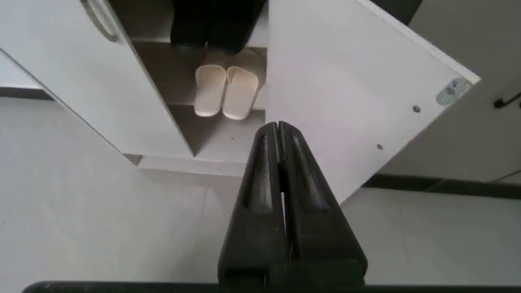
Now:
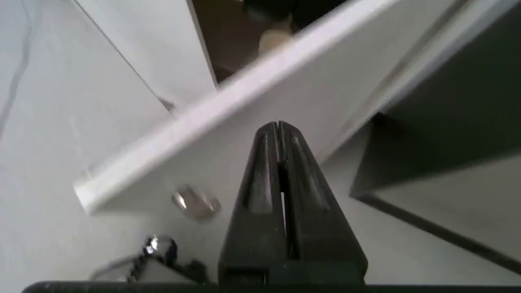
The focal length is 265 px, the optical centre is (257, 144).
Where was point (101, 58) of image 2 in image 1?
[58, 140]
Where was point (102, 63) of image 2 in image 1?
[60, 144]
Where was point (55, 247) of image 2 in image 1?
out of view
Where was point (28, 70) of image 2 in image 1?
out of view
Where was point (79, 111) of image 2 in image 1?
[47, 193]
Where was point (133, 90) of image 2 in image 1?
[97, 159]
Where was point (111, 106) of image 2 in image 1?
[78, 179]
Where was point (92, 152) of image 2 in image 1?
[69, 226]
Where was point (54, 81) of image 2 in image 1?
[14, 175]
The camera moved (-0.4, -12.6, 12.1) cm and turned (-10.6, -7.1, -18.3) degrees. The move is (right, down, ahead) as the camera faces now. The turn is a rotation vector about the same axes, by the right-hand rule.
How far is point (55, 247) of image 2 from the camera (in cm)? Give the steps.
In image 1: out of view, so can't triangulate
Depth by eye ≈ 88.7 cm
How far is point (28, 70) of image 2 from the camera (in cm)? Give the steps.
In image 1: out of view, so can't triangulate
Depth by eye ≈ 107.4 cm
